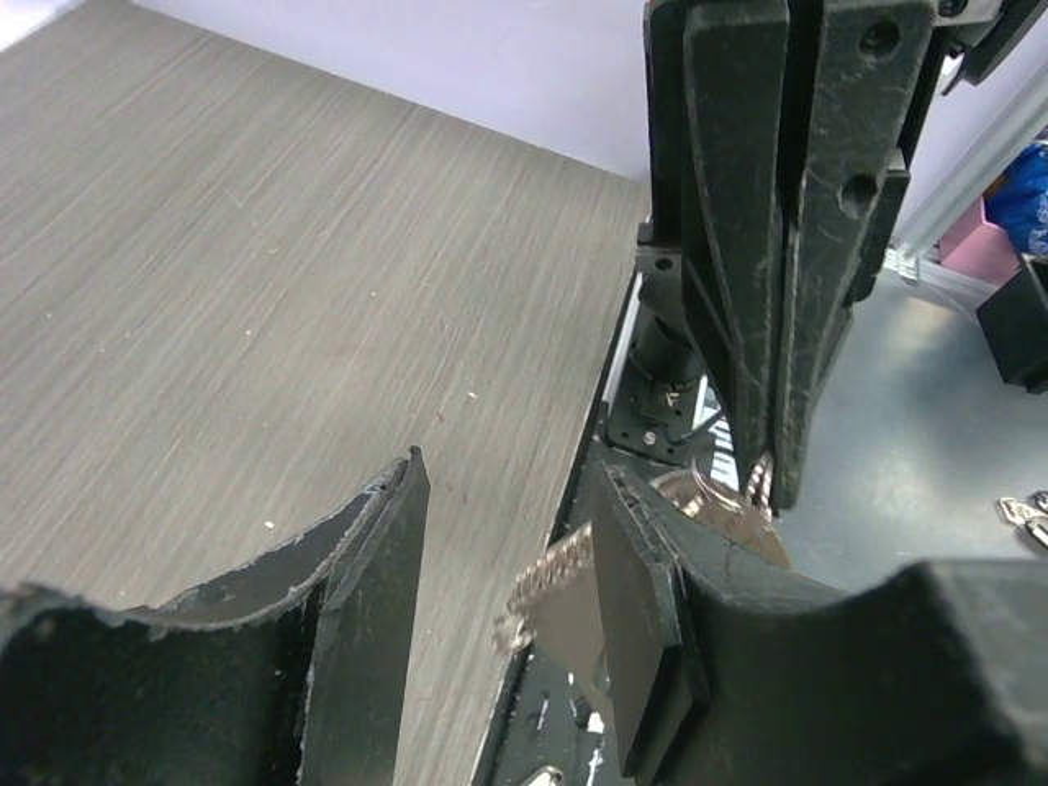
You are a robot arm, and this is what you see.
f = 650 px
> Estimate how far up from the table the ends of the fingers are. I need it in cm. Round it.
31 cm
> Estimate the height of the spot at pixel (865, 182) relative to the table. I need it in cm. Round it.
36 cm
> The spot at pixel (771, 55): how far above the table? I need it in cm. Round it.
38 cm
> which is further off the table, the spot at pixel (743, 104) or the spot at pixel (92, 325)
the spot at pixel (743, 104)
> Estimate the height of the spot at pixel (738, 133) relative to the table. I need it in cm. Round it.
37 cm
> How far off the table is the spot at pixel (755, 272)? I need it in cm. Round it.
34 cm
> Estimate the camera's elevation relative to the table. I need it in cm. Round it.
45 cm
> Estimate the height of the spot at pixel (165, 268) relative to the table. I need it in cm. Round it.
0 cm
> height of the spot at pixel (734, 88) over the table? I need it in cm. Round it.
37 cm
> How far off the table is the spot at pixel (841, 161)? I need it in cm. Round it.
37 cm
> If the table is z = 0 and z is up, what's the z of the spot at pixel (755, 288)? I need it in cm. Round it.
34 cm
